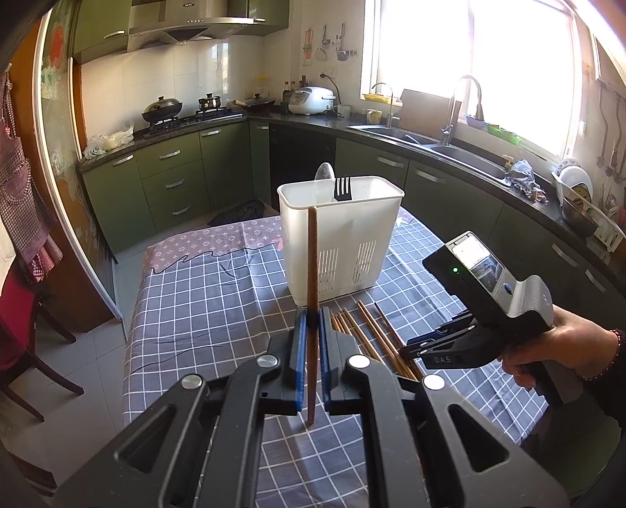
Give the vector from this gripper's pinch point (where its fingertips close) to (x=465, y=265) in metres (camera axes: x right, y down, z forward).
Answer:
(0.116, -0.028, 0.023)

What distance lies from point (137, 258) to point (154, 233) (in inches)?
9.13

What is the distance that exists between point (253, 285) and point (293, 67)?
79.99 inches

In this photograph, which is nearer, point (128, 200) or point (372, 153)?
point (372, 153)

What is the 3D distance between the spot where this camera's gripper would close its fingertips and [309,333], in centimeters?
1.2

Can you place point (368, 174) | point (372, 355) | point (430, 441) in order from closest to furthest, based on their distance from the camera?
point (430, 441)
point (372, 355)
point (368, 174)

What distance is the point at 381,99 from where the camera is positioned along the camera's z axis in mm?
1263

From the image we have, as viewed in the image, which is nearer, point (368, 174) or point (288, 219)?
point (288, 219)

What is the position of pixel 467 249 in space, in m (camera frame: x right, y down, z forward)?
(0.131, -0.005, 0.172)

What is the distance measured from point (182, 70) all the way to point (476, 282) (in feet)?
7.53

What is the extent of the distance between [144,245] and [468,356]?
1.92m

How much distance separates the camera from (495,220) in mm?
645

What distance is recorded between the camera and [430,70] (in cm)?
100.7

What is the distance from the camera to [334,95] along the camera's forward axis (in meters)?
1.50

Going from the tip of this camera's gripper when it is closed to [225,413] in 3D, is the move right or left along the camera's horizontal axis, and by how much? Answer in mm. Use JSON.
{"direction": "left", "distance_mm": 23}

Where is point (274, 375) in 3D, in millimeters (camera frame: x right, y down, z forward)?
(-13, 41, 75)

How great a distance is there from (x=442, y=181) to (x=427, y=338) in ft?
2.35

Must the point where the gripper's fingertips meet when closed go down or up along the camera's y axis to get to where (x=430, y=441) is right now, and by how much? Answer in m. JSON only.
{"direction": "down", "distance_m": 0.018}

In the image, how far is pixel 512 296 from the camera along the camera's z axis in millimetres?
142

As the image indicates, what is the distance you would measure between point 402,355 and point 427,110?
1.38m

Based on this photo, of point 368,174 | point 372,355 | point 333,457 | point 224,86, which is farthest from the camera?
point 224,86

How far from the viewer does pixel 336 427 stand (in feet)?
0.66

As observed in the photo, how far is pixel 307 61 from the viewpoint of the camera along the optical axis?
4.923ft

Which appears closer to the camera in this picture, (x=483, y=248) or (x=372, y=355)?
(x=483, y=248)

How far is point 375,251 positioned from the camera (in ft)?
1.00

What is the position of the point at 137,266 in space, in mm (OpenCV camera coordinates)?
(-1212, 71, 1368)

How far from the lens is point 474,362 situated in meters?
0.14
